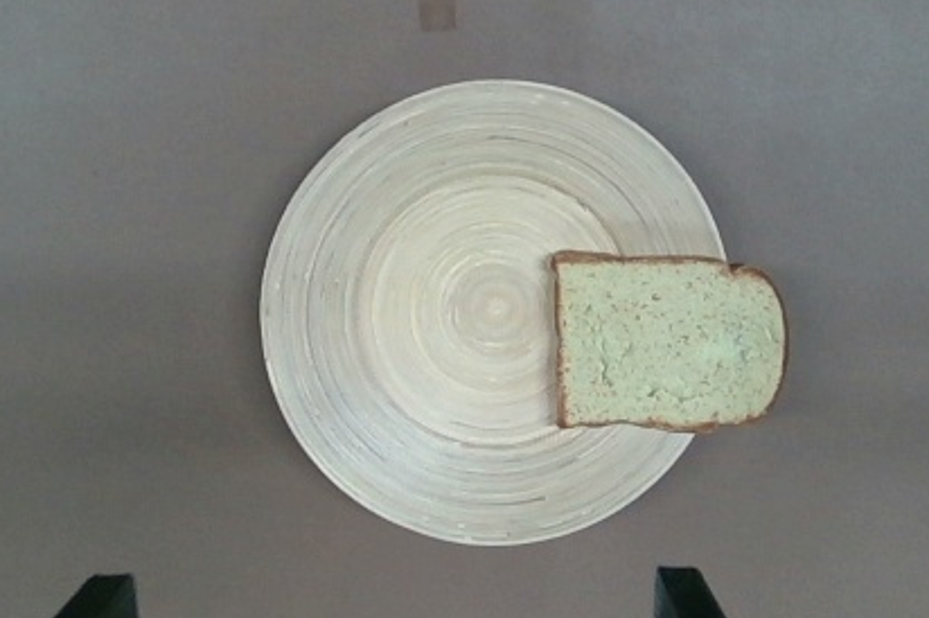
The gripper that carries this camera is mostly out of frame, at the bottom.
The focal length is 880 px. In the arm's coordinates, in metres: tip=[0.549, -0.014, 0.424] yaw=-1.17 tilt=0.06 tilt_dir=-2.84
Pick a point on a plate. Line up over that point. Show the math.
Plate: pixel (407, 310)
Spot straight below the gripper: (444, 259)
Gap right in the picture ≈ -0.025 m
Gap up in the picture ≈ -0.034 m
Picture right, in the arm's axes = (cos(yaw), sin(yaw)) = (cos(-1.17), sin(-1.17)) = (0.390, -0.921)
Picture up, in the arm's axes = (-sin(yaw), cos(yaw)) = (0.921, 0.390)
Move = gap right * picture right + gap up * picture up = -0.025 * (0.390, -0.921) + (-0.034) * (0.921, 0.390) = (-0.041, 0.010) m
Goal = tip + move = (0.549, -0.014) + (-0.041, 0.010) = (0.508, -0.004) m
Distance to move = sqrt((-0.041)^2 + 0.010^2) = 0.042 m
Already lined up (within 0.02 m)? 0.042 >= 0.02, so no
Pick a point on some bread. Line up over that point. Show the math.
Bread: pixel (670, 339)
Spot straight below the gripper: (444, 259)
Gap right in the picture ≈ 0.142 m
Gap up in the picture ≈ -0.047 m
Picture right, in the arm's axes = (cos(yaw), sin(yaw)) = (cos(-1.17), sin(-1.17)) = (0.390, -0.921)
Picture up, in the arm's axes = (-sin(yaw), cos(yaw)) = (0.921, 0.390)
Move = gap right * picture right + gap up * picture up = 0.142 * (0.390, -0.921) + (-0.047) * (0.921, 0.390) = (0.012, -0.149) m
Goal = tip + move = (0.549, -0.014) + (0.012, -0.149) = (0.561, -0.163) m
Distance to move = sqrt(0.012^2 + (-0.149)^2) = 0.149 m
Already lined up (within 0.02 m)? 0.149 >= 0.02, so no
